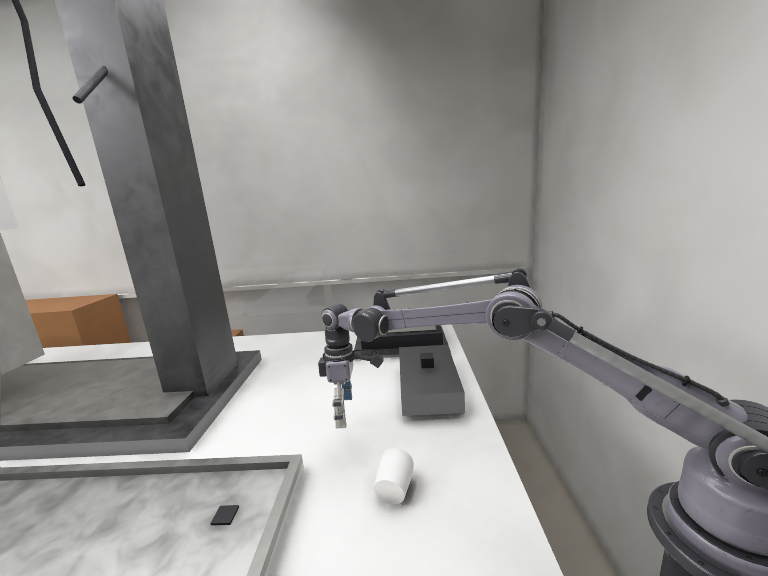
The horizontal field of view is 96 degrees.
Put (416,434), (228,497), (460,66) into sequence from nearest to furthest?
1. (228,497)
2. (416,434)
3. (460,66)

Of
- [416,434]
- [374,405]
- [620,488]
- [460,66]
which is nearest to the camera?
[416,434]

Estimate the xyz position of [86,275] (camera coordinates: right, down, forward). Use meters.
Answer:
(-1.647, -0.069, 1.912)

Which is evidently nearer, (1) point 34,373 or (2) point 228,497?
(2) point 228,497

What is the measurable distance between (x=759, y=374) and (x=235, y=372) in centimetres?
132.5

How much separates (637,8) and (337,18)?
1175 millimetres

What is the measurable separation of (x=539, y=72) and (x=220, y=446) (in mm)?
1930

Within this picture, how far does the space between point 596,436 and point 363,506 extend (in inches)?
43.08

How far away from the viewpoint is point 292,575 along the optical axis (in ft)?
1.789

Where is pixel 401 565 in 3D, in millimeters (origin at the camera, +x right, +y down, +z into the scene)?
(28, 440, 547)

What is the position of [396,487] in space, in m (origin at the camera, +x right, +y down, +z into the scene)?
(0.023, 0.368, 0.637)

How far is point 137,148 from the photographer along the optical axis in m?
0.825

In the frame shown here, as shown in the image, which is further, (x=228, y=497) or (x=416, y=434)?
(x=416, y=434)

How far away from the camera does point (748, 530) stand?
402 mm

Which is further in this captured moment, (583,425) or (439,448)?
(583,425)

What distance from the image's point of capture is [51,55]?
1626mm

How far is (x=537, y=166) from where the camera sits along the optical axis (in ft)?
5.574

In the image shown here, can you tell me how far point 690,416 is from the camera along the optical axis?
0.427m

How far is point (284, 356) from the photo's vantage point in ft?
4.311

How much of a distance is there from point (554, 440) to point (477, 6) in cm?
205.6

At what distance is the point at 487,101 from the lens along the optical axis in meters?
1.632

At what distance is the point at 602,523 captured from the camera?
1.321 m

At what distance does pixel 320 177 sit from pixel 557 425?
168.2 cm
